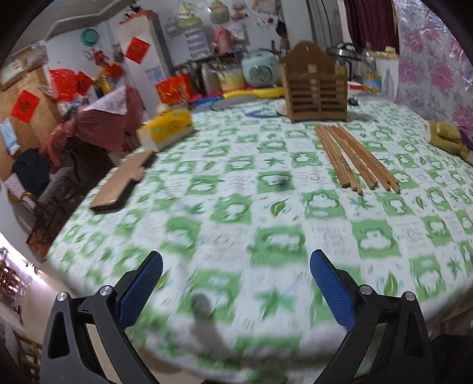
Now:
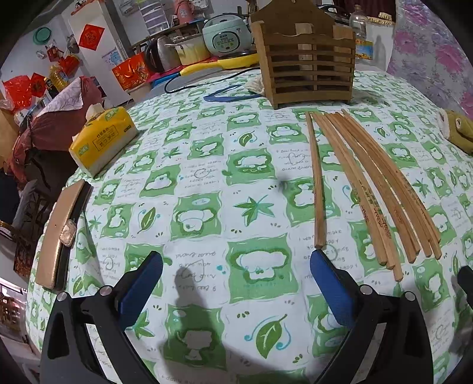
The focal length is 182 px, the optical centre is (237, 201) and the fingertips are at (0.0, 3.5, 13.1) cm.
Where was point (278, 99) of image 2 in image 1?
[295, 117]
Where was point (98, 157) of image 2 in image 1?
[166, 138]
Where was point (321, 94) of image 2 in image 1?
[324, 114]
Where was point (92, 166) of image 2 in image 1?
[160, 142]
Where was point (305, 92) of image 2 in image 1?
[313, 112]
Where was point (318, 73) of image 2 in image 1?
[321, 100]
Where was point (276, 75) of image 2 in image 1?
[293, 100]
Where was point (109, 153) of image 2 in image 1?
[174, 137]
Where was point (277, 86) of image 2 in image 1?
[294, 107]
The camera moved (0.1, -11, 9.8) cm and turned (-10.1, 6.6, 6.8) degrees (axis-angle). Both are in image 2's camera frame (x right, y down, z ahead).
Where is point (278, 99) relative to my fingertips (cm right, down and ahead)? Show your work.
In image 1: (295, 117)
Lens distortion: too large to triangulate
Depth by eye ≈ 23.3 cm
Right of the camera ≈ 6.0 cm
Down from the camera ≈ -14.9 cm
Offset = (right, down, depth) − fingertips = (6.0, -14.9, 23.3) − (0.0, 3.5, 13.1) = (6.0, -18.4, 10.2) cm
Between the fingers? no
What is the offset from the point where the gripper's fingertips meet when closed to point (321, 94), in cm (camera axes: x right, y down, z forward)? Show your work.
In image 1: (324, 114)
Lens distortion: too large to triangulate
Depth by eye ≈ 22.4 cm
Right of the camera ≈ 12.9 cm
Down from the camera ≈ -16.5 cm
Offset = (right, down, depth) − fingertips = (12.9, -16.5, 22.4) − (0.0, 3.5, 13.1) = (12.9, -20.0, 9.3) cm
Between the fingers? no
